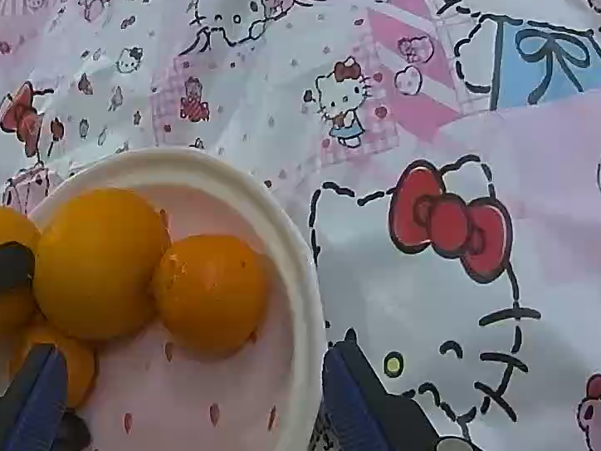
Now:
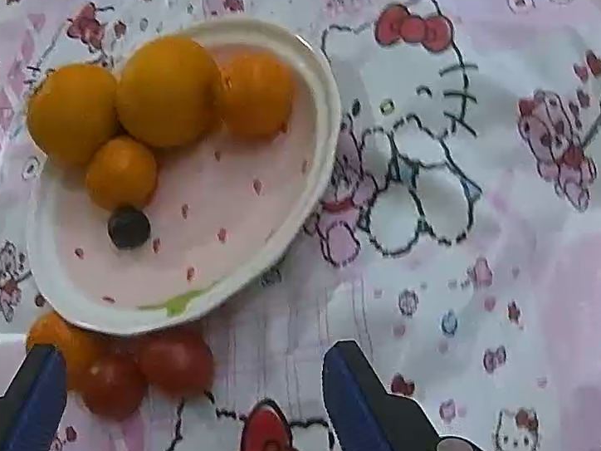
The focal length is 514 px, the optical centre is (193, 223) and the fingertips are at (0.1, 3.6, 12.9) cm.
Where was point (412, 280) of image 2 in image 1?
out of view
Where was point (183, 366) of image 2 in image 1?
out of view
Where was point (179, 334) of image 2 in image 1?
out of view
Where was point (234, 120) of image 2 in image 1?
[182, 330]
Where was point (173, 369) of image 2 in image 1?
out of view
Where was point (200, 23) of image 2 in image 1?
[147, 148]
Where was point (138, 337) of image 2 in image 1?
out of view
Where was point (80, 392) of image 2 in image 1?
out of view
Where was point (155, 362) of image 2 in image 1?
out of view
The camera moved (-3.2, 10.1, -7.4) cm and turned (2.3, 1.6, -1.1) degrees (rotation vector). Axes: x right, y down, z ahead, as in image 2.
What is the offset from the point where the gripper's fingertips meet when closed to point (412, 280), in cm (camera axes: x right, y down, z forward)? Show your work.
In image 1: out of view, so can't triangulate
Depth ≈ 18.2 cm
Right of the camera ≈ 8.3 cm
Down from the camera ≈ 2.2 cm
Offset = (right, down, depth) - fingertips = (8.3, 2.2, 18.2) - (0.1, 3.6, 12.9) = (8.2, -1.4, 5.3) cm
Is that point where the fingertips would close? no
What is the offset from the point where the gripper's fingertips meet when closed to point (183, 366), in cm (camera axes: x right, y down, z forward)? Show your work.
In image 1: out of view, so can't triangulate
Depth ≈ 21.6 cm
Right of the camera ≈ -0.4 cm
Down from the camera ≈ 6.2 cm
Offset = (right, down, depth) - fingertips = (-0.4, 6.2, 21.6) - (0.1, 3.6, 12.9) = (-0.5, 2.6, 8.7) cm
Is that point where the fingertips would close? no
